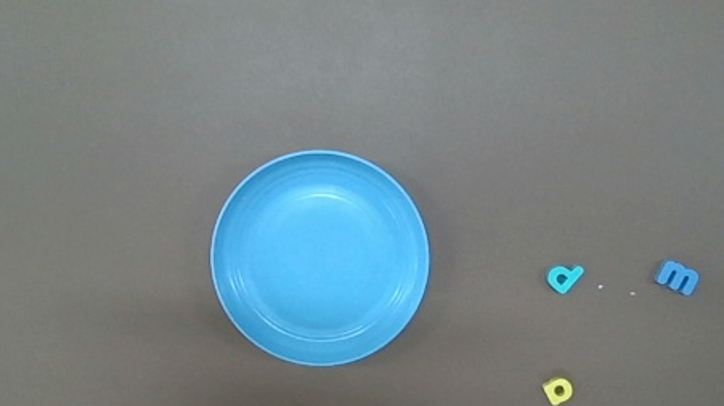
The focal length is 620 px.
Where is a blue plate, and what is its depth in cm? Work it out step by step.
Location: (318, 254)
Edges: (211, 258), (427, 258)
Span in pixels = 427 - 211 = 216 px
Actual span ≈ 19.6 cm
Distance = focal length × actual span / span in pixels = 620 × 19.6 / 216 = 56.3 cm
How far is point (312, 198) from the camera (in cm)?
57.0
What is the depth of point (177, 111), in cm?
56.0
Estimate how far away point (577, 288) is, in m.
0.592
